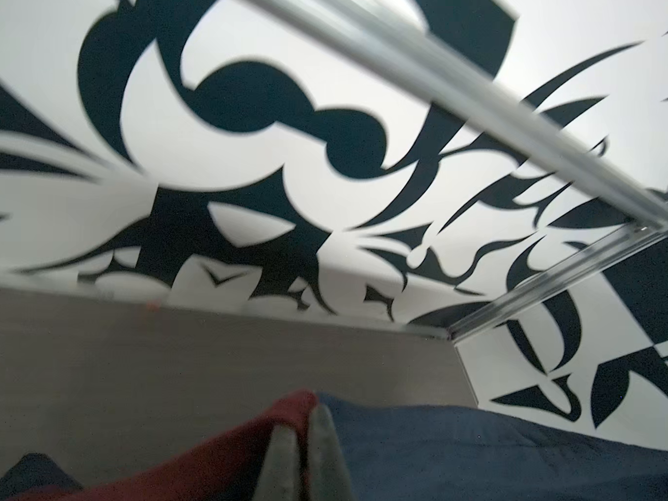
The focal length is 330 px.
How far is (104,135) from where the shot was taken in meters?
0.279

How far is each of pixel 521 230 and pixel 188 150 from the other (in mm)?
528

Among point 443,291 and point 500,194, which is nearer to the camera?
point 500,194

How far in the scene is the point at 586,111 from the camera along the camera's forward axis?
402 mm

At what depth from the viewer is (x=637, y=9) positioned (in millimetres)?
319

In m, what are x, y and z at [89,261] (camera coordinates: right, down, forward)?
(-0.319, 0.014, 0.391)

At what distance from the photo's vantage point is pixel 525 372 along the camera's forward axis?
73.0cm

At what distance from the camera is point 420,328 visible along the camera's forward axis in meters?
0.779

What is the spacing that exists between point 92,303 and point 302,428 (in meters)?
0.434

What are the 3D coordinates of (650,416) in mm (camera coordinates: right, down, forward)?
(488, 243, 586)

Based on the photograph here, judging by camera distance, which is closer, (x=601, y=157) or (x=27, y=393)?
(x=27, y=393)

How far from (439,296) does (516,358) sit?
0.680ft

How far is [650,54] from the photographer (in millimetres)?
362

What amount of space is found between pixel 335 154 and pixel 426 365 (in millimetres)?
510

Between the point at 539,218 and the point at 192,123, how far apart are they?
529 mm

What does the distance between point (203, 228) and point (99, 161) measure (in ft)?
0.445

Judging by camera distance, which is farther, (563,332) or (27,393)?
(563,332)

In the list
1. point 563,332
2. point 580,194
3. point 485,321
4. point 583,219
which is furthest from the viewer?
point 485,321

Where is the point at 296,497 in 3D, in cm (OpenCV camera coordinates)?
(-0.8, 4.6, 6.5)

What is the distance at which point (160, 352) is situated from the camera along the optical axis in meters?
0.413

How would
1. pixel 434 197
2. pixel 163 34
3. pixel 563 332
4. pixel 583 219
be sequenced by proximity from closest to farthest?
pixel 163 34, pixel 434 197, pixel 583 219, pixel 563 332

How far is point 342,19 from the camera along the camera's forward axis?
243mm

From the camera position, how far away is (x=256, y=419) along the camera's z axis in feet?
0.306
